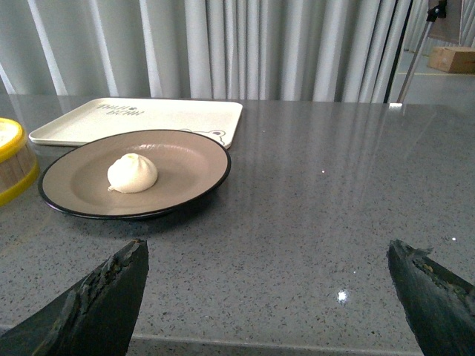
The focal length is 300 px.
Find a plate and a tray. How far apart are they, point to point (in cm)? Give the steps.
Plate: pixel (191, 162), depth ≈ 41.9 cm
Tray: pixel (102, 118), depth ≈ 65.6 cm
Gap across the image ≈ 26.3 cm
Depth gap = 65.6 − 41.9 = 23.7 cm
Total distance = √(gap across the image² + depth gap²) = √(26.3² + 23.7²) = 35.4 cm
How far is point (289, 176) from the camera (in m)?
0.44
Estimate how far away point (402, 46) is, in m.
0.72
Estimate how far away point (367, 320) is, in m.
0.23
